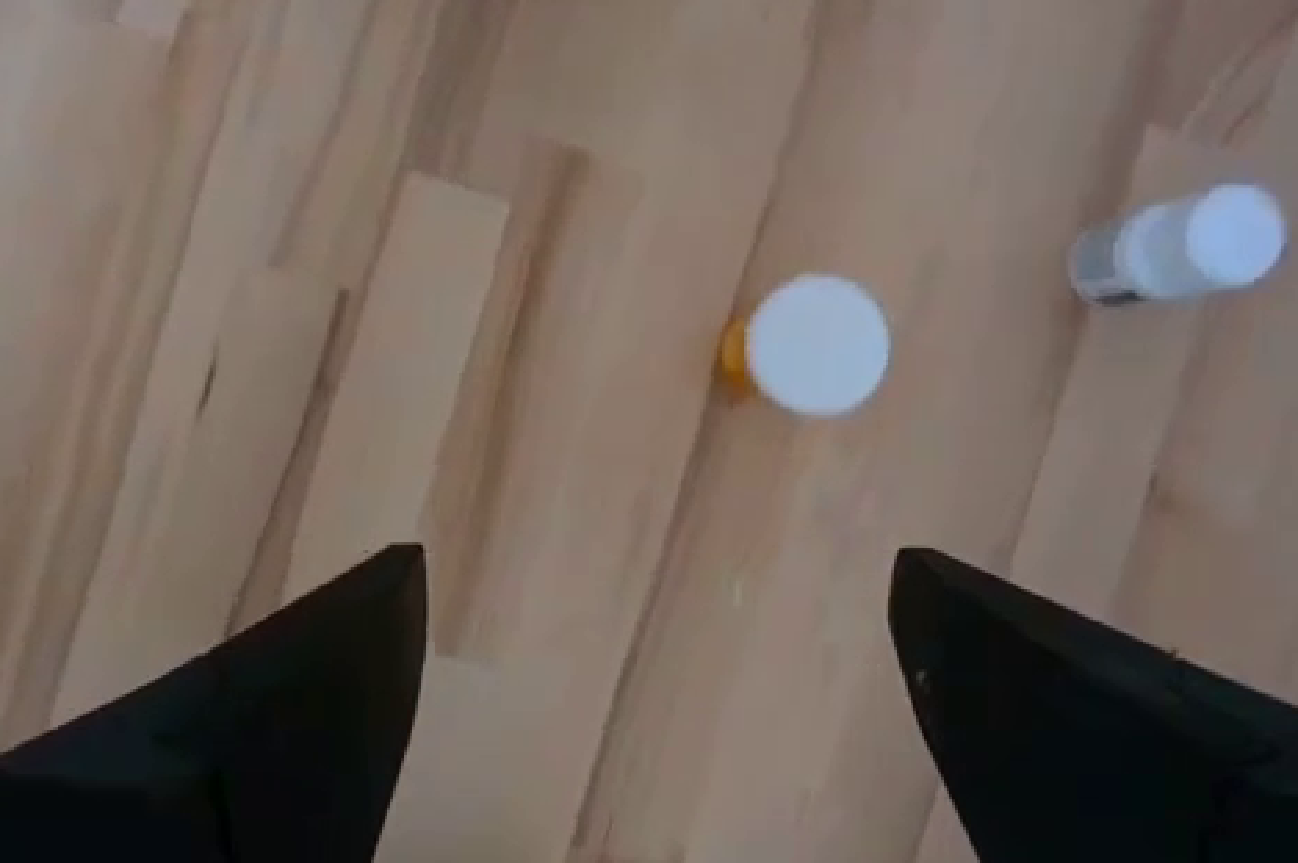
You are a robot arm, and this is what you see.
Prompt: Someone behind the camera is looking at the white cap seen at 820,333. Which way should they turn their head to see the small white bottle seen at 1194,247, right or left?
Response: right

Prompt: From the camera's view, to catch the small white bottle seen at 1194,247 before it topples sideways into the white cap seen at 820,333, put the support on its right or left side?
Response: left

